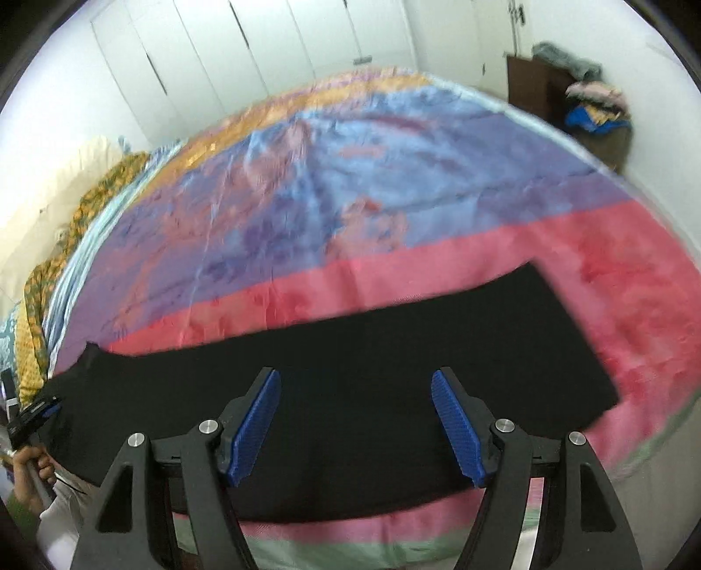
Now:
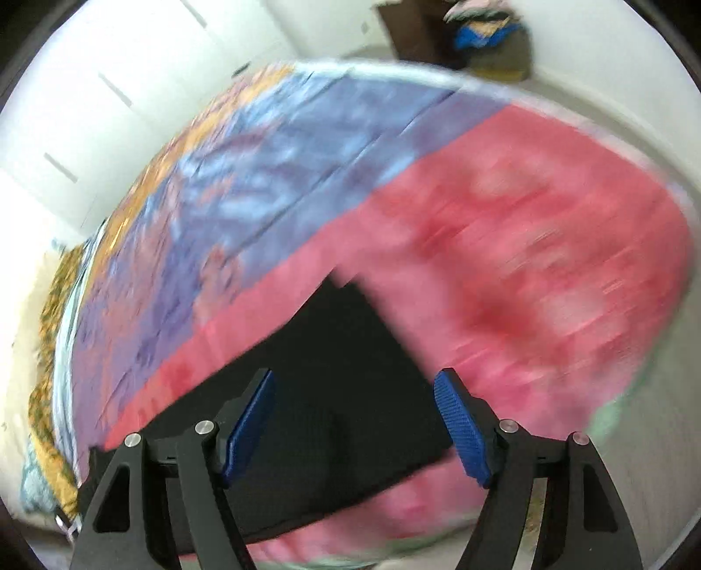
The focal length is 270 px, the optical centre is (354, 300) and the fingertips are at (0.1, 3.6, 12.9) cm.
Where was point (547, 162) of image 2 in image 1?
[653, 251]
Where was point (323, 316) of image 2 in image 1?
[517, 294]
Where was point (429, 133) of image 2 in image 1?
[579, 194]
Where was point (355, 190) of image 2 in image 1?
[526, 210]
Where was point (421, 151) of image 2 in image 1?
[575, 205]
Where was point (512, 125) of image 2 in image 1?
[634, 215]
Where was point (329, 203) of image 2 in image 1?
[503, 210]
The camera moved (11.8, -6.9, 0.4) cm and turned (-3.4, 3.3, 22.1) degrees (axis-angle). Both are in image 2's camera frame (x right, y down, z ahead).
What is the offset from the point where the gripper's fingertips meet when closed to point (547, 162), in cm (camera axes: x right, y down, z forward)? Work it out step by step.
Same point in image 1: (653, 251)
Lens distortion: too large to triangulate
Depth by eye ≈ 15.0 cm
Right of the camera ≈ 15.2 cm
Down from the camera ≈ -10.9 cm
From the fingertips = (right, down, depth) − fingertips = (15.2, -10.9, 15.0) − (0.1, 3.6, 12.9) = (15.1, -14.5, 2.1) cm
Would the fingertips close on that exact spot? no
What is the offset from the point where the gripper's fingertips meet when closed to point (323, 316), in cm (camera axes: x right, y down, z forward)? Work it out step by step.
Same point in image 1: (517, 294)
Lens distortion: too large to triangulate
Depth by eye ≈ 18.5 cm
Right of the camera = (x − centre x) × depth ÷ focal length = (323 − 354) × 18.5 ÷ 270 = -2.1 cm
Down from the camera = (y − centre y) × depth ÷ focal length = (316 − 300) × 18.5 ÷ 270 = 1.1 cm
From the fingertips = (right, down, depth) − fingertips = (-2.1, 1.1, 18.5) − (0.1, 3.6, 12.9) = (-2.2, -2.5, 5.6) cm
Would the fingertips close on that exact spot? no
